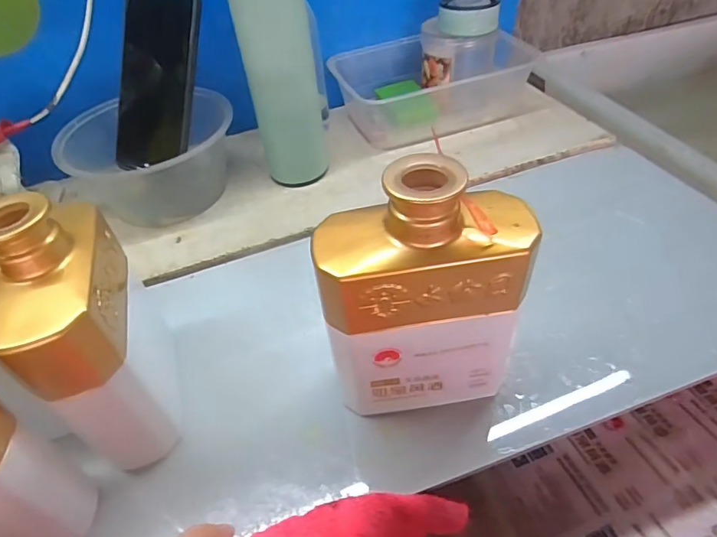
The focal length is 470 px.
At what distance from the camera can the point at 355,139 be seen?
1.791ft

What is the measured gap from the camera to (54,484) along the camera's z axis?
25.4 centimetres

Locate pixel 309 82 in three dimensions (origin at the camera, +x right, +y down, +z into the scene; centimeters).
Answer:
(-4.7, -17.4, 44.0)

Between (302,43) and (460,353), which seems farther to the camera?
(302,43)

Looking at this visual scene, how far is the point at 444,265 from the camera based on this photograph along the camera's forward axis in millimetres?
227

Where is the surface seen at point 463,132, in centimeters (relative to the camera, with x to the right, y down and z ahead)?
(11.9, -15.5, 54.6)

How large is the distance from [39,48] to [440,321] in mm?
465

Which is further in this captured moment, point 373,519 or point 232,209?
point 232,209

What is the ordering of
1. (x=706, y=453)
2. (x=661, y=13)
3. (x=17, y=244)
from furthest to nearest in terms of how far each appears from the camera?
(x=661, y=13) > (x=706, y=453) > (x=17, y=244)

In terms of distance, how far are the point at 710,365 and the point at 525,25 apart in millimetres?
513

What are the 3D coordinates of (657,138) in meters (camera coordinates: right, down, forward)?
(0.315, -0.137, 0.514)

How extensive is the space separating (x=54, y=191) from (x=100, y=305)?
35.7cm

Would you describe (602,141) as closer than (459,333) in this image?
No

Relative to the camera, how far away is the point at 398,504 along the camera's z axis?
0.270 meters

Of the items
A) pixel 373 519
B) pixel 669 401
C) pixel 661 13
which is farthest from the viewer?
pixel 661 13

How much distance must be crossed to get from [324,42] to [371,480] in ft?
1.607

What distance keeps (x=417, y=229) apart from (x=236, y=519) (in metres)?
0.201

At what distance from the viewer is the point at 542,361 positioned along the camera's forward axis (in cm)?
33.9

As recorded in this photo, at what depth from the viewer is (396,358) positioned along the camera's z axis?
272 millimetres

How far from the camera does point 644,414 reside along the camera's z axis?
1.417 feet

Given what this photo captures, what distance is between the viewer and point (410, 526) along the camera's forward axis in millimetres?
273

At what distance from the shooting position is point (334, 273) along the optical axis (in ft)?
0.740

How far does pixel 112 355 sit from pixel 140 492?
0.107 m
